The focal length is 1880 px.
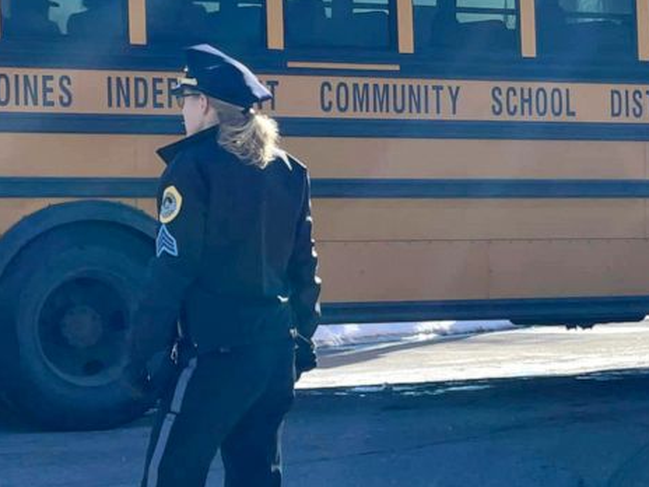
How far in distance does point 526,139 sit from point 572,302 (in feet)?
3.30

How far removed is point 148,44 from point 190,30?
0.25 m

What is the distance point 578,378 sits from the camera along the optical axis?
12.5m

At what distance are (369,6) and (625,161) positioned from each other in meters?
1.83

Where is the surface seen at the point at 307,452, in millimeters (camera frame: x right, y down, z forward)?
(-84, 1002, 9021)

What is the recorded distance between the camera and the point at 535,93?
10.7 meters

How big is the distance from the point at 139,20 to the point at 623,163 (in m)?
2.99

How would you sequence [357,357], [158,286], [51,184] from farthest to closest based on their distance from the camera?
[357,357] > [51,184] > [158,286]

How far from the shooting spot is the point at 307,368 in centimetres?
535

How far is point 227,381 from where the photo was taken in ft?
16.2

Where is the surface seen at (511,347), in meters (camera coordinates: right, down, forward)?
(1.59, 0.89, 15.93)

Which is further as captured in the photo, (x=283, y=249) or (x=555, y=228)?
(x=555, y=228)

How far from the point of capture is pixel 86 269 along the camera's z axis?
9808mm

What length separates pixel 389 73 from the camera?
10.4 meters

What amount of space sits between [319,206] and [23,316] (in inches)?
68.1

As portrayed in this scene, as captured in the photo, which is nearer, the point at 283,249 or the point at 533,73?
the point at 283,249

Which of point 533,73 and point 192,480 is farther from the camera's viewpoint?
point 533,73

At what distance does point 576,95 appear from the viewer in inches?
427

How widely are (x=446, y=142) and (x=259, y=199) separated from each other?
5678mm

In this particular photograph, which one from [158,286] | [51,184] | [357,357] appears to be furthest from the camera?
[357,357]

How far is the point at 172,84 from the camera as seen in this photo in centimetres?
997

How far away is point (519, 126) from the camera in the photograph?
10.7m

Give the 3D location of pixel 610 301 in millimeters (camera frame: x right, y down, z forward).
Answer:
(1686, 342, 11009)
